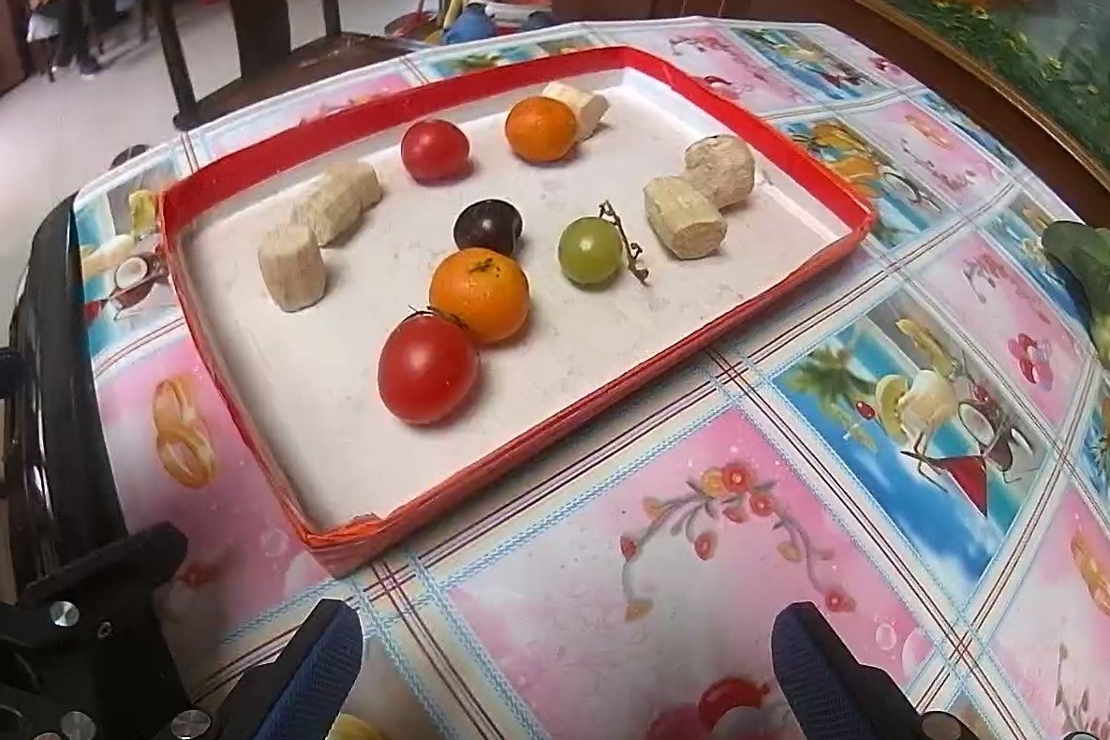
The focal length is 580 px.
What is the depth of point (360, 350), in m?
0.194
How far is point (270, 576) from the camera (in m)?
0.154
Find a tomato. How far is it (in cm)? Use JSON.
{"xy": [427, 361], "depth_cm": 16.5}
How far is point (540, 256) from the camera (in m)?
0.227
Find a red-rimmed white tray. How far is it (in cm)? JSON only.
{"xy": [360, 479], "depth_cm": 17.2}
